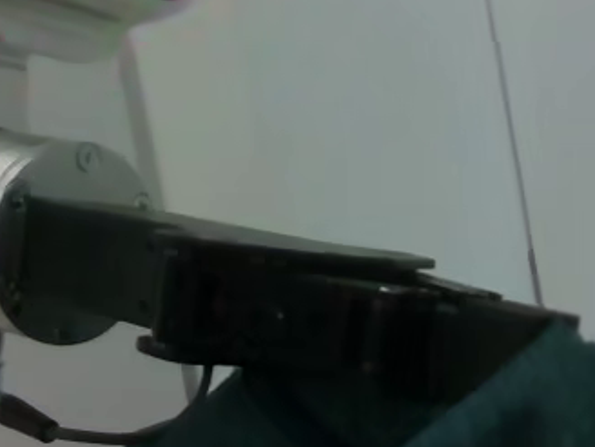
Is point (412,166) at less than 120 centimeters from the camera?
Yes.

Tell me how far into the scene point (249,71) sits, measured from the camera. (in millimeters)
918 millimeters.

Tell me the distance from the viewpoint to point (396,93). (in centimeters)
72 centimeters.

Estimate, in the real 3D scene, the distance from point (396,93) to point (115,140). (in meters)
0.58 meters.

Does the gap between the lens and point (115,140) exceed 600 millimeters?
Yes.

